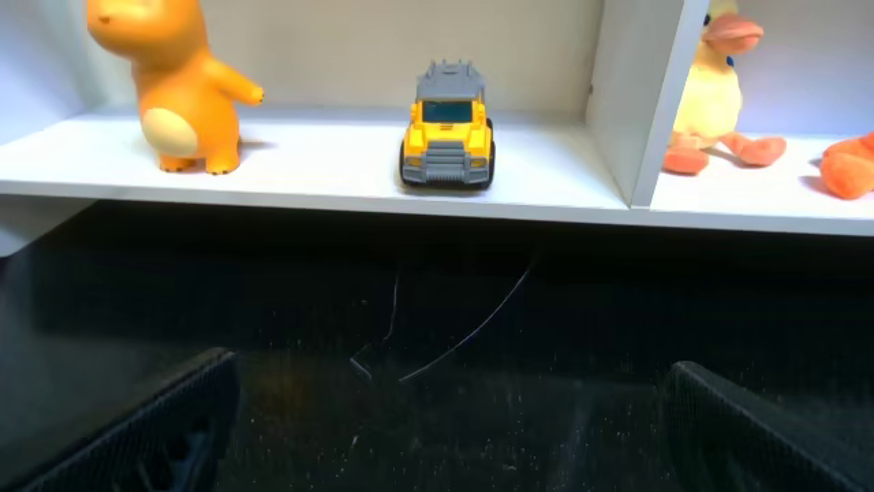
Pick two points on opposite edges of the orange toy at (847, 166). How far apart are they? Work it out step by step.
Real size ~ 3.6 cm
Opposite edges: (847, 141), (847, 198)
Size in the image = 198 - 141 = 57 px
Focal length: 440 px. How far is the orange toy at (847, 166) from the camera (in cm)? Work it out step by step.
Distance from the camera = focal length * real size / size in the image = 440 * 3.6 / 57 = 27.8 cm
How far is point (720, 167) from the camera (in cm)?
32.7
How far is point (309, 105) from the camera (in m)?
0.471
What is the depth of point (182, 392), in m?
0.079
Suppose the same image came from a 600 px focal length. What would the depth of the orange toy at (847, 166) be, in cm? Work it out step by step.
Distance from the camera = focal length * real size / size in the image = 600 * 3.6 / 57 = 37.9 cm
